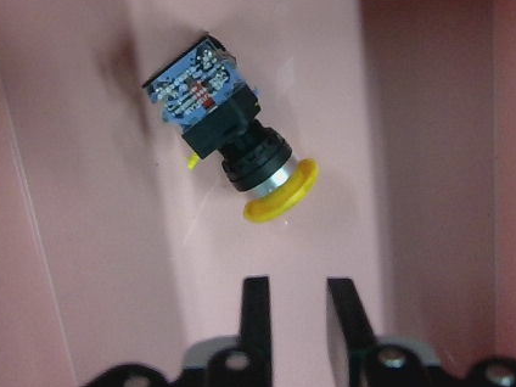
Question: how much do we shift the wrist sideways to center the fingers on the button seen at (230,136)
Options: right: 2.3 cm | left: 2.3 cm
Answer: left: 2.3 cm

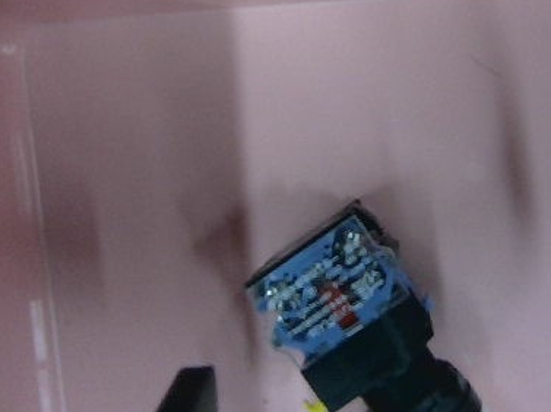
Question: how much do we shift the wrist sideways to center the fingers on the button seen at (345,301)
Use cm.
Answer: left: 1.7 cm

